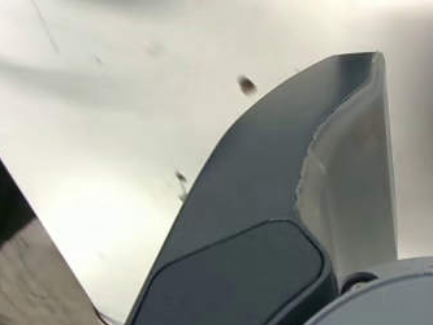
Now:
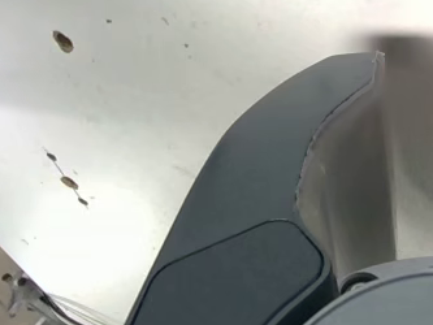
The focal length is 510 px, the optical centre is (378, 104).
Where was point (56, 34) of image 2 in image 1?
[242, 79]
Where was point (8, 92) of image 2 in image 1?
[163, 123]
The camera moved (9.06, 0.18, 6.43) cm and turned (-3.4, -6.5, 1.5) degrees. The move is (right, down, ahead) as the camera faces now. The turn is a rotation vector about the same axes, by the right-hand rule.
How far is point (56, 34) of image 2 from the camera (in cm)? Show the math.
Same point in image 1: (242, 79)
Lens distortion: small
With the camera's turn undone = (242, 79) rotated by (3.4, 6.5, -1.5) degrees = (301, 52)
Shift in x = 301 - 56 = 245 px
Pixels from centre = 301 - 378 = -77 px
Depth = (focal length * move right - pixels from centre * move ahead) / shift = (510 * 9.06 - (-77) * 6.43) / 245 = (4620.6 - (-495.11)) / 245 = 5115.71 / 245 = 20.9 cm
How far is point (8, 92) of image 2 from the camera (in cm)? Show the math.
Same point in image 1: (163, 123)
Lens distortion: too large to triangulate
Depth by eye: about 24.9 cm
